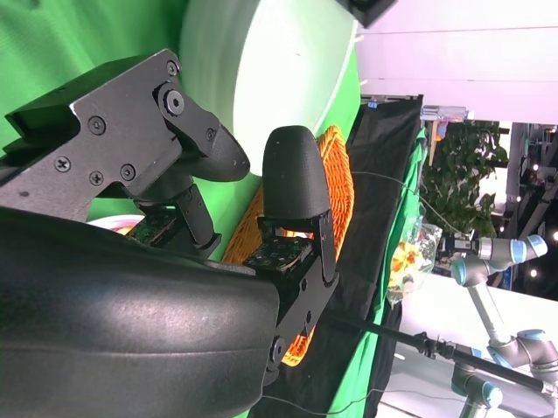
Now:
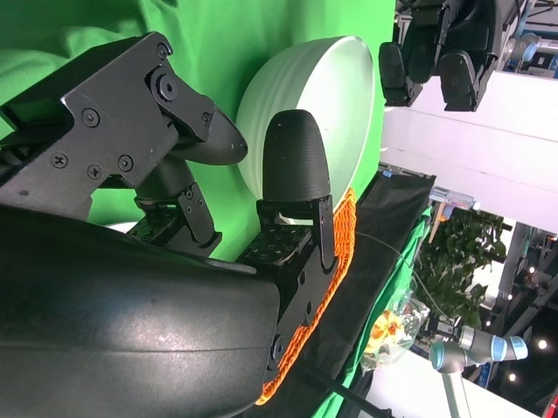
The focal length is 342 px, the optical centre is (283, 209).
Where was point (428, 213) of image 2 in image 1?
[422, 135]
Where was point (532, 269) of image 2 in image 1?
[535, 167]
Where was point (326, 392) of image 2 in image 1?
[360, 333]
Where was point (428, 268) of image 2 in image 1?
[433, 191]
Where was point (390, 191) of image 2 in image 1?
[379, 121]
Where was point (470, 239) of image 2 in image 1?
[470, 151]
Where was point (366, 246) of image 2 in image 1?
[367, 183]
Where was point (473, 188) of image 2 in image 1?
[463, 98]
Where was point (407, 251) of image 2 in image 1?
[409, 179]
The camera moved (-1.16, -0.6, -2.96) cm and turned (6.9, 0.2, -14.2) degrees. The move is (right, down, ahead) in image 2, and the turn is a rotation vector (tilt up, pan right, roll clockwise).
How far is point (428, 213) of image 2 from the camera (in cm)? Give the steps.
Same point in image 1: (422, 135)
Lens distortion: small
With the camera's turn undone = (422, 135) rotated by (-6.9, -0.2, 14.2) degrees = (428, 212)
Parallax in y = 212 − 213 = -1 px, too small to triangulate
Estimated depth ≈ 125.3 cm
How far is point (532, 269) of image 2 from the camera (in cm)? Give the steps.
Same point in image 1: (535, 167)
Lens distortion: small
With the camera's turn undone = (535, 167) rotated by (-6.9, -0.2, 14.2) degrees = (532, 271)
Parallax in y = 271 − 269 = 2 px, too small to triangulate
Estimated depth ≈ 501.1 cm
